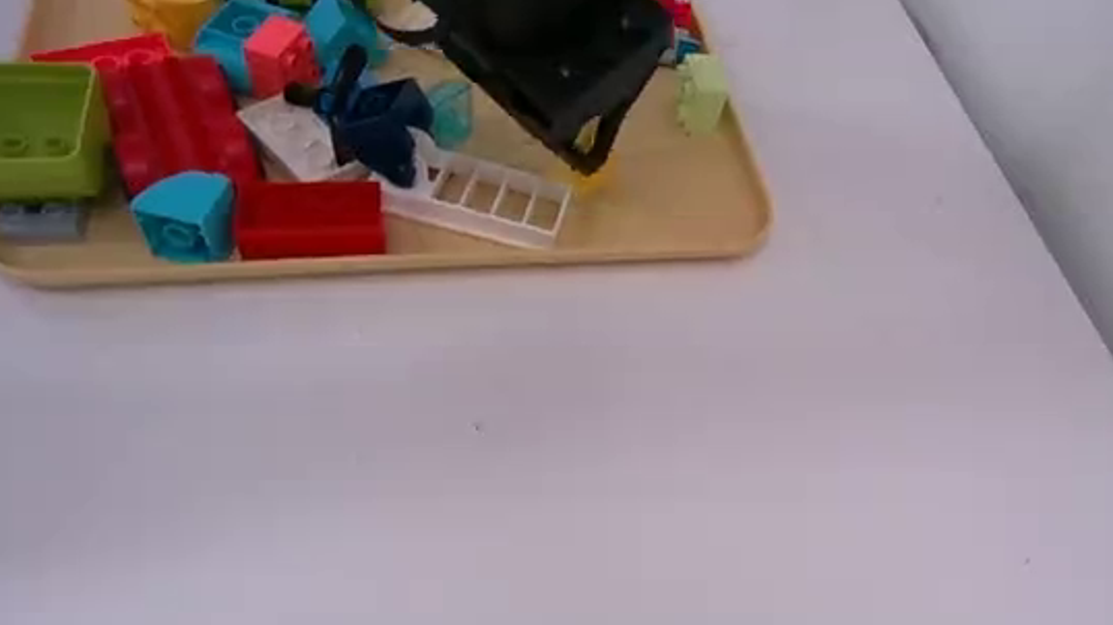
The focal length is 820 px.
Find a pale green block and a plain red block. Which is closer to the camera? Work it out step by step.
Pale green block: pixel (704, 94), depth ~ 46.1 cm
Plain red block: pixel (284, 218), depth ~ 36.6 cm
Depths: 36.6 < 46.1
Closer to the camera: plain red block
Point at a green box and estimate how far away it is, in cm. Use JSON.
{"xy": [42, 112], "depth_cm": 36.4}
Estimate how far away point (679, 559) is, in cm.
34.0
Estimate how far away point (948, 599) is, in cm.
35.2
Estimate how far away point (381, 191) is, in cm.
39.5
